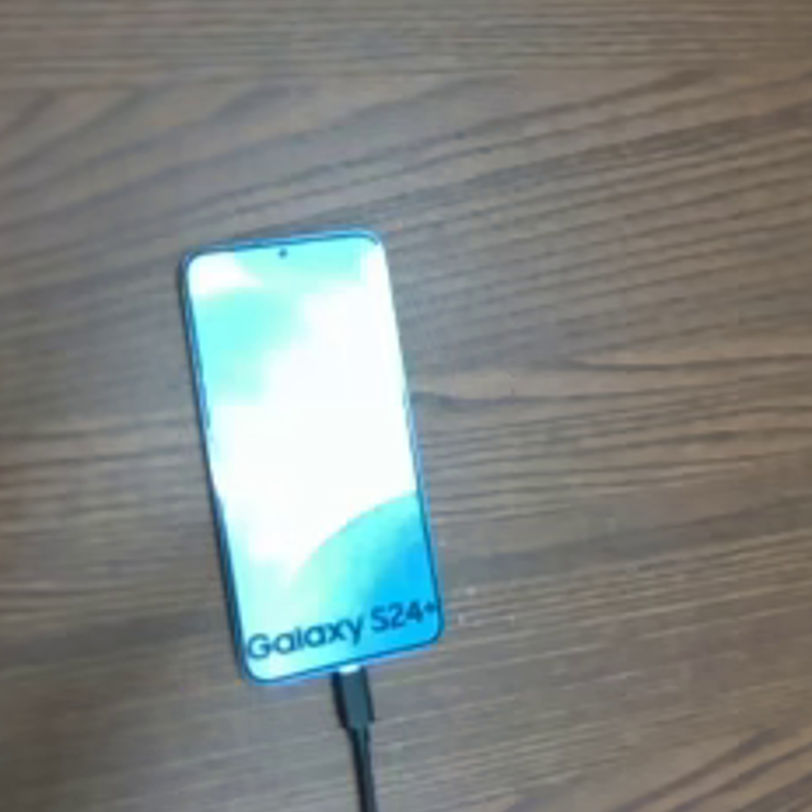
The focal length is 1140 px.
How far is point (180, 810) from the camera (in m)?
0.40
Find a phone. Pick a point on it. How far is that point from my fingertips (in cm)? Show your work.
Where the fingertips would meet: at (506, 713), depth ≈ 9.5 cm
Phone: at (292, 320), depth ≈ 42.3 cm
Ahead = object depth − fingertip depth = 42.3 − 9.5 = 32.8 cm
Right of the fingertips ≈ -8.3 cm
Down from the fingertips ≈ -3.0 cm
Straight-line distance = √(ahead² + right² + down²) = √(32.8² + (-8.3)² + (-3.0)²) = 34.0 cm
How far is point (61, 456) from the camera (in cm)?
39.9
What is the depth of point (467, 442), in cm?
44.8
